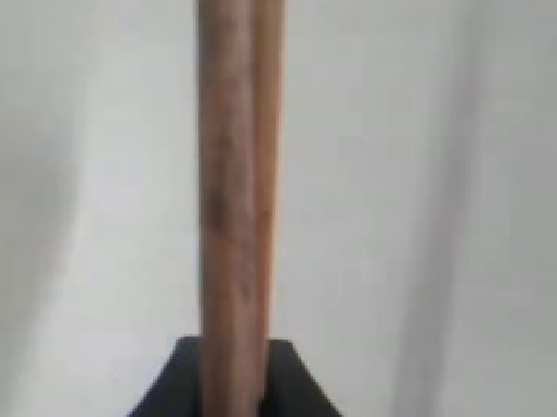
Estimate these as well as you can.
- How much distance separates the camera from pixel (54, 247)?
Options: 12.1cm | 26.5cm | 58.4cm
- 26.5cm
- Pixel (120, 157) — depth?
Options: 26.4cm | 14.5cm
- 26.4cm
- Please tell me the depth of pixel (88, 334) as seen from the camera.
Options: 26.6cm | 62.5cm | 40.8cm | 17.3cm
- 26.6cm
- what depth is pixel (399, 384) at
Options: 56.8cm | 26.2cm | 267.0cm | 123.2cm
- 26.2cm
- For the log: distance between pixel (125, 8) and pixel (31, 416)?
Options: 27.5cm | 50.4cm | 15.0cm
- 15.0cm
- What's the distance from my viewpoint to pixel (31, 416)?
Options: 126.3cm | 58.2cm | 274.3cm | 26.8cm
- 26.8cm
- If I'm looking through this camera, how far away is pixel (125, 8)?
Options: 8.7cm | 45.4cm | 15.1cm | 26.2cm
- 26.2cm
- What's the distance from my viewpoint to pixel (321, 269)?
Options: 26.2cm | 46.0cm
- 26.2cm
